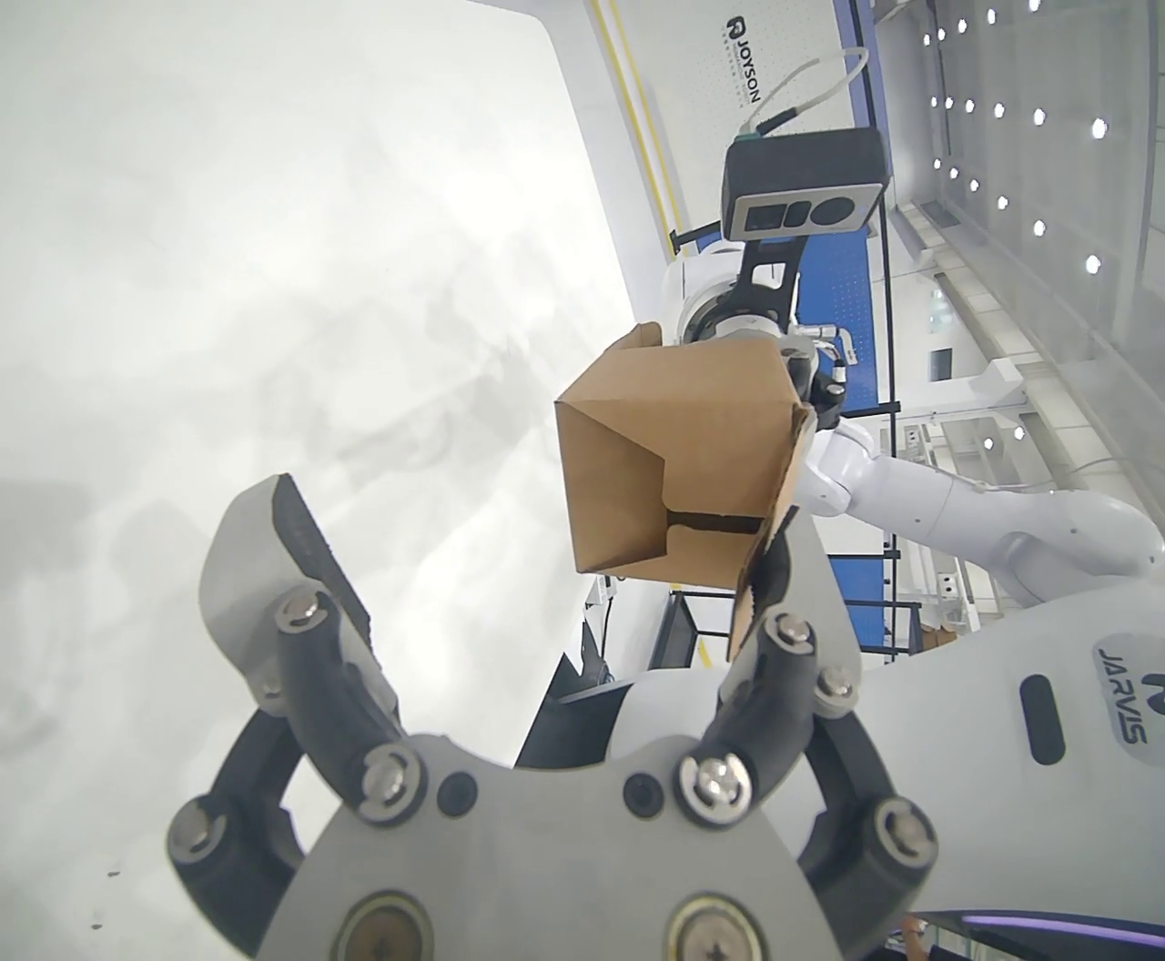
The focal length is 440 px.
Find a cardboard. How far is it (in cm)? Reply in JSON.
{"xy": [677, 445], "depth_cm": 14.6}
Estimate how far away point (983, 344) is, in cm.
477.0
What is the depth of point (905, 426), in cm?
491.4
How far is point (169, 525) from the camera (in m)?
0.197
